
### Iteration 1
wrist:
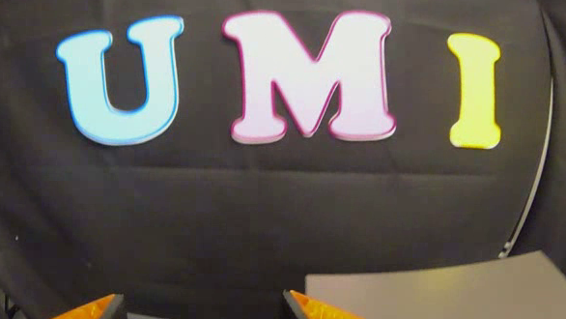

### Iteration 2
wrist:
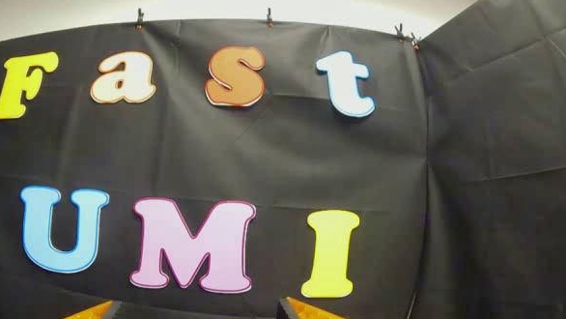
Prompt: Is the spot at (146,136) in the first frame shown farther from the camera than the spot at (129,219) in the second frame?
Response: no

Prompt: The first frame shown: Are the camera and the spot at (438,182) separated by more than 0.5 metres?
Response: yes

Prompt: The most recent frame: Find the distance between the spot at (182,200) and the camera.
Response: 0.872 metres

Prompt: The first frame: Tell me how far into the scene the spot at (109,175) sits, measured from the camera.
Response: 0.676 metres

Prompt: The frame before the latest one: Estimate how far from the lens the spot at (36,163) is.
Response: 0.658 metres

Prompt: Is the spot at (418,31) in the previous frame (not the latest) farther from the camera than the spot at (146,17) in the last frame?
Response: no

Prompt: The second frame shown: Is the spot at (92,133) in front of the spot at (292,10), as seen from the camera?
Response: yes

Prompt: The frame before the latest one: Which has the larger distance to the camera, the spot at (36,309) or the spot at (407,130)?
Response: the spot at (36,309)

